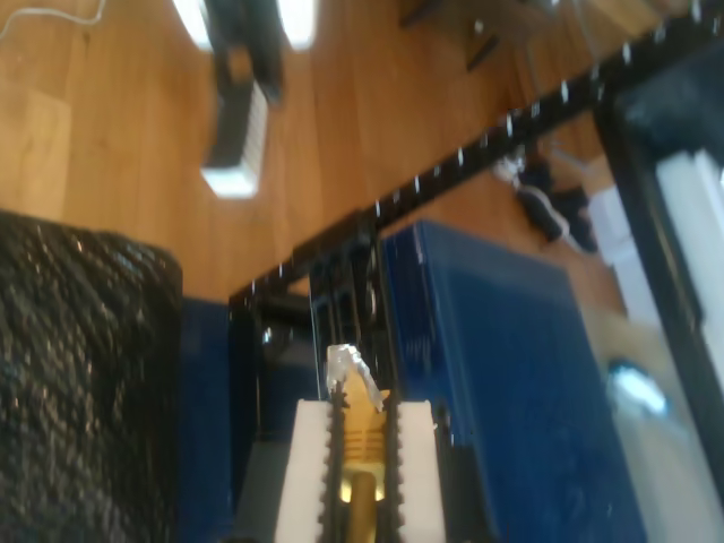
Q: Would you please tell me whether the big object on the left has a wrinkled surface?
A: Yes, it does.
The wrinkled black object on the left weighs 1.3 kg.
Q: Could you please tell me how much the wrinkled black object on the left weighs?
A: The wrinkled black object on the left weighs 1.3 kg.
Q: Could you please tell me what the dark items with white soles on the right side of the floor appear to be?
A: Shoes
Q: What distance separates the point at (x=498, y=373) from the camera?
A: 0.51 m
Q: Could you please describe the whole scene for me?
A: The view looks down over a wooden floor, with a gripper at the bottom edge holding a yellowish item that has a crumpled silvery piece at its tip. Large blue panels and a black frame fill the middle and right, and a shiny, wrinkled black object sits on the left. Some shoes and other blurry items can be seen in the background.
